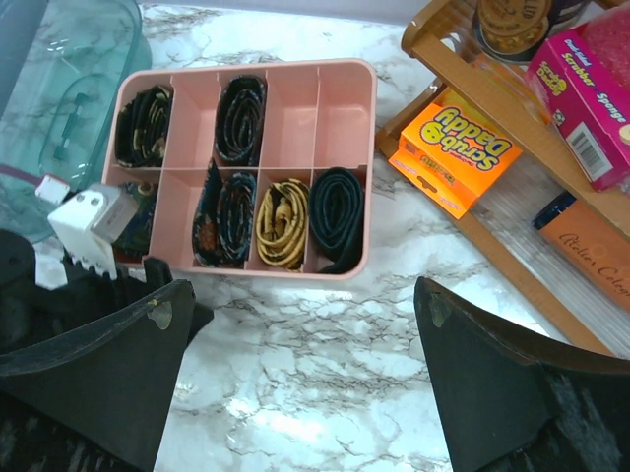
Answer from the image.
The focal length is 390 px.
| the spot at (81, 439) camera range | 79mm |
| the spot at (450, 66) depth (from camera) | 306mm |
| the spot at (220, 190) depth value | 428mm |
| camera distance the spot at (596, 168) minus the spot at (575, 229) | -94mm |
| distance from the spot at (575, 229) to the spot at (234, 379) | 388mm |
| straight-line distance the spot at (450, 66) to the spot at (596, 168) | 131mm |
